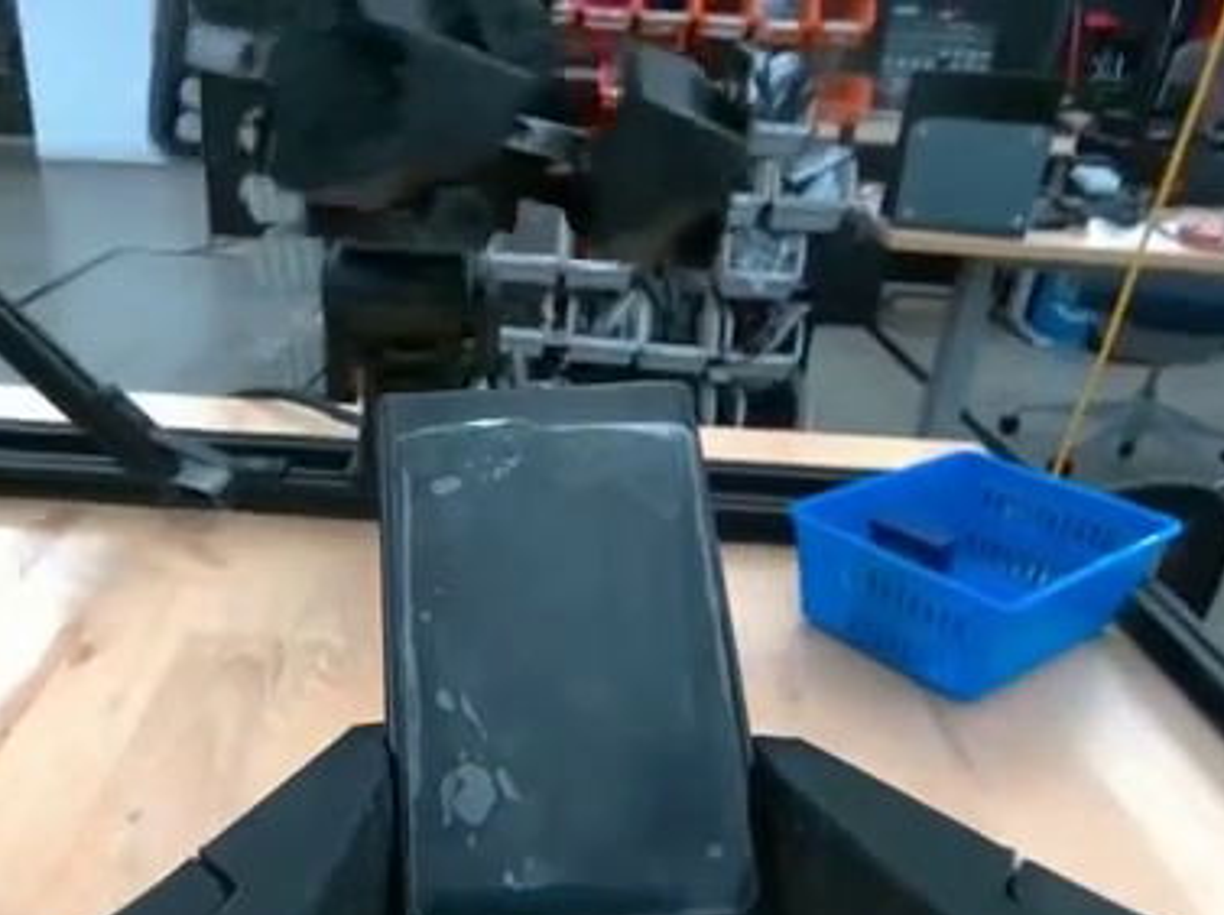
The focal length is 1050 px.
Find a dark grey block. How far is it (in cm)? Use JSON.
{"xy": [556, 679], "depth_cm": 9.8}
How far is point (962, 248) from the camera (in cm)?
187.5
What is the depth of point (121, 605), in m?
0.495
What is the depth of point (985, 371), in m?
3.230
